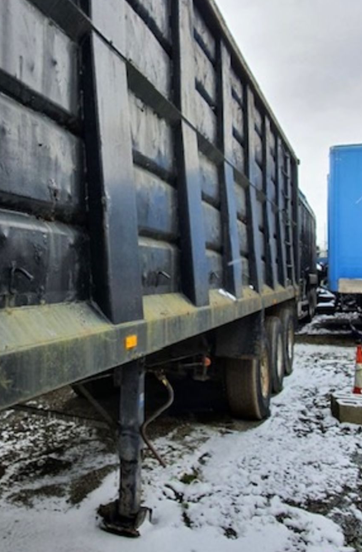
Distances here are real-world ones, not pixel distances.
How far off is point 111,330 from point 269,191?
15.5ft

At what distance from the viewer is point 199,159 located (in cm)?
334

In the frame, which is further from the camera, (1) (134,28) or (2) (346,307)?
(2) (346,307)

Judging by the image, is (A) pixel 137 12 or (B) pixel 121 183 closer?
(B) pixel 121 183

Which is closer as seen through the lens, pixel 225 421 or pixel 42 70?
pixel 42 70

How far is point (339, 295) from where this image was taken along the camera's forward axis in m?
11.8

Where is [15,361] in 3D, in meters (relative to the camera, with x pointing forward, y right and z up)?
(1.31, -0.42, -0.22)

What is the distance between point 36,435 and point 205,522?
1.99 metres

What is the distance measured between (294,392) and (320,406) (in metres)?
0.69

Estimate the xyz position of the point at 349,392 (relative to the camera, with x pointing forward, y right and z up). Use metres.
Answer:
(6.66, 2.10, -1.44)

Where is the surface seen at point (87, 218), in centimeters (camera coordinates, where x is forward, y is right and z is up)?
(184, -34, 21)

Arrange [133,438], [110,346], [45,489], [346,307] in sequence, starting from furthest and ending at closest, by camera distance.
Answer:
[346,307]
[45,489]
[133,438]
[110,346]

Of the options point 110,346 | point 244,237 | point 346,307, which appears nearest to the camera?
point 110,346

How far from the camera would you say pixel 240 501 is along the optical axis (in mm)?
3453

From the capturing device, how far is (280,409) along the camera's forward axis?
5.81 meters

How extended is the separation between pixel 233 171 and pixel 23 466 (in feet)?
9.26

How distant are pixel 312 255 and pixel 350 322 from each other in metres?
3.12

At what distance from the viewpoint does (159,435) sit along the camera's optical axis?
4.70 metres

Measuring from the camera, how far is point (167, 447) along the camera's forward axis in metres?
4.40

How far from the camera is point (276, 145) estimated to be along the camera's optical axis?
6.83m

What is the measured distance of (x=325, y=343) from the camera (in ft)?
35.7

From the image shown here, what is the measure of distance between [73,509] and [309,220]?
12.4 meters

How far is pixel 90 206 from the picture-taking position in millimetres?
1825
